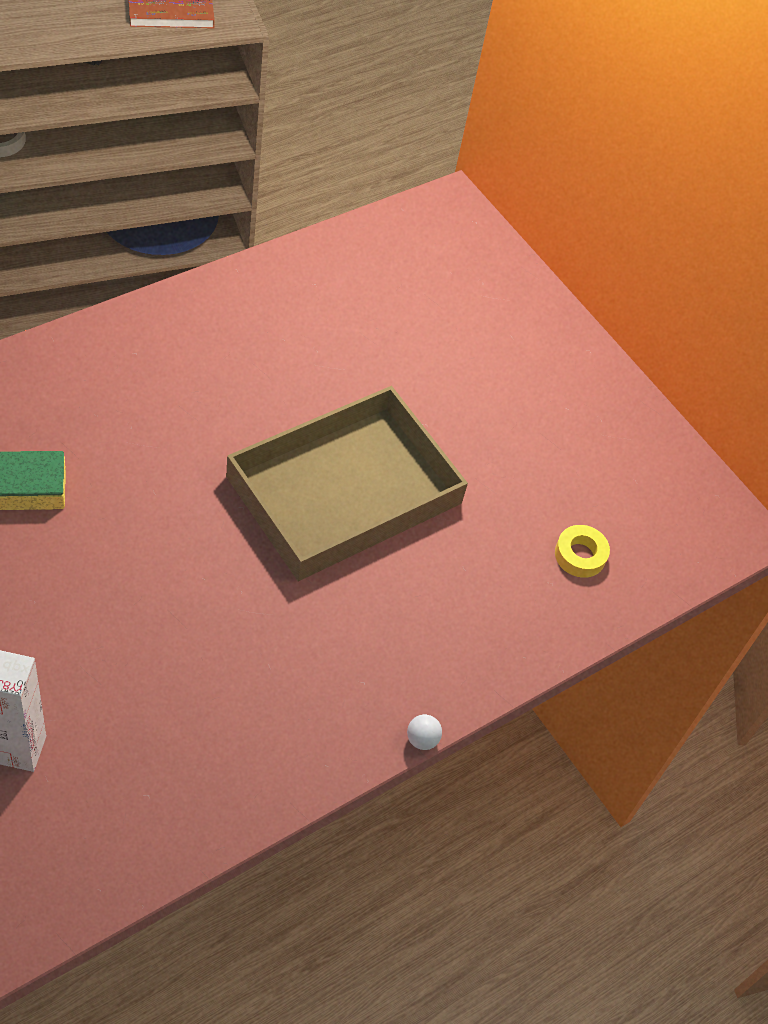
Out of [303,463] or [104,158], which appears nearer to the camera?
[303,463]

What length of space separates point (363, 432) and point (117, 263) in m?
1.243

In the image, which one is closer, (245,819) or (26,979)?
(26,979)

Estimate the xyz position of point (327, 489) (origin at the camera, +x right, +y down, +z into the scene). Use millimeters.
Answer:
(-66, -26, 1687)

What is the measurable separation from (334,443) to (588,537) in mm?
322

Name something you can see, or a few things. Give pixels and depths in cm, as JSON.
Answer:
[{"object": "tray", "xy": [345, 481], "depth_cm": 169.6}]

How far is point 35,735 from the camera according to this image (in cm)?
141.5

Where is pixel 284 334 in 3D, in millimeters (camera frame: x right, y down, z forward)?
(-126, -224, 1817)

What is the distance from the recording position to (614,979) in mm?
2278

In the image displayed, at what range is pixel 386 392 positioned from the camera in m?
1.734

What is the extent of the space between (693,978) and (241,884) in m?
0.737

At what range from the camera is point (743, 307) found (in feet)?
5.401

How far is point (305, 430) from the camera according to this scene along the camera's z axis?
169.5 centimetres

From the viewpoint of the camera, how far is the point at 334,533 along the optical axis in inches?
65.08

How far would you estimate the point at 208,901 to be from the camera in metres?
2.266

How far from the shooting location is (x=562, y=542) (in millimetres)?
1667

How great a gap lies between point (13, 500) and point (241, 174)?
1.356 metres

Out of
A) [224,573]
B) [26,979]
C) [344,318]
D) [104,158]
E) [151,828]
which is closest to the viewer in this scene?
[26,979]
